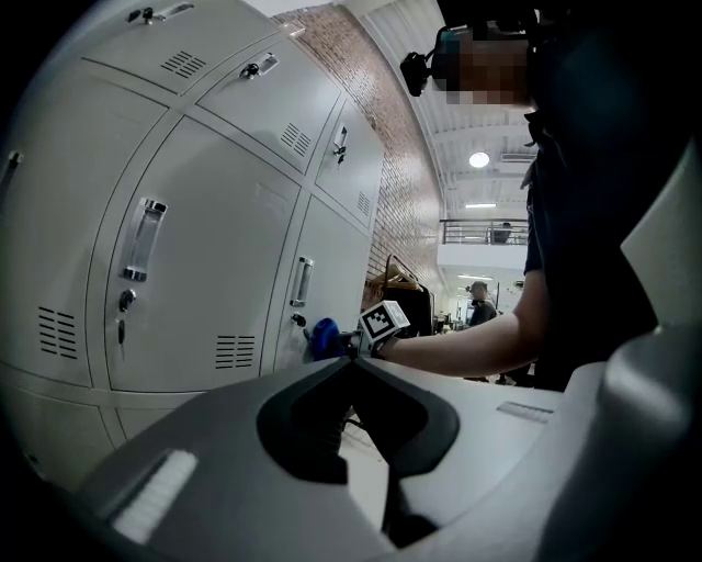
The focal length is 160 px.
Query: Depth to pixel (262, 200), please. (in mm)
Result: 260 millimetres or so.
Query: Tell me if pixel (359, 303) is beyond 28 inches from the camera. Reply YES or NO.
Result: NO
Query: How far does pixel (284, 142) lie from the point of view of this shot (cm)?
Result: The depth is 27.5 centimetres.
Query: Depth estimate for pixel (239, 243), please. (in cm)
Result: I'd say 23.6 centimetres.
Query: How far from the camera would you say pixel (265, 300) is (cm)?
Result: Roughly 28.1 centimetres.
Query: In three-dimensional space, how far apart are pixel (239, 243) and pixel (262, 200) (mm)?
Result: It's about 89 millimetres.
